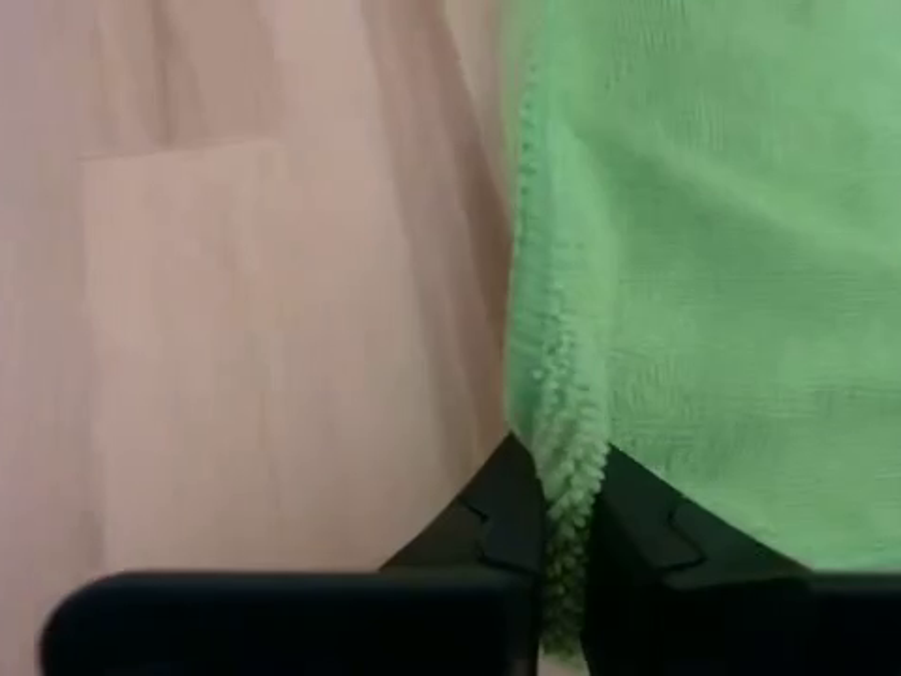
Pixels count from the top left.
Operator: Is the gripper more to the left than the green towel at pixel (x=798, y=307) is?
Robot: Yes.
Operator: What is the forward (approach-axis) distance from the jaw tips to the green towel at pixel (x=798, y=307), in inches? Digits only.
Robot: 1.4
